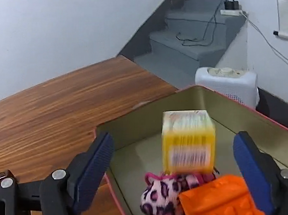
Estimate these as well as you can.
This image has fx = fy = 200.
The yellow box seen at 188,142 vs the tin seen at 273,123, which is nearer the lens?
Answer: The yellow box.
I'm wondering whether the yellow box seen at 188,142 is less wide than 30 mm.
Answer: No.
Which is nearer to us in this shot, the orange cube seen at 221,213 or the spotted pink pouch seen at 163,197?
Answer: The orange cube.
